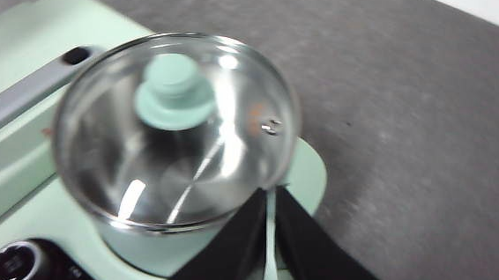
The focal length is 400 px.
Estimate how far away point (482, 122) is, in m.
0.463
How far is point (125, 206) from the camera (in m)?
0.284
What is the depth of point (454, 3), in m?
0.604
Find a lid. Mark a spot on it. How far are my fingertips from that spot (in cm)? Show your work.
Where the fingertips would meet: at (272, 200), depth ≈ 12.3 cm
Lid: at (180, 123), depth ≈ 23.6 cm
Forward = object depth - fingertip depth = 23.6 - 12.3 = 11.3 cm
Right of the fingertips ≈ -5.4 cm
Down from the fingertips ≈ -1.9 cm
Distance = √(forward² + right² + down²) = √(11.3² + (-5.4)² + (-1.9)²) = 12.7 cm
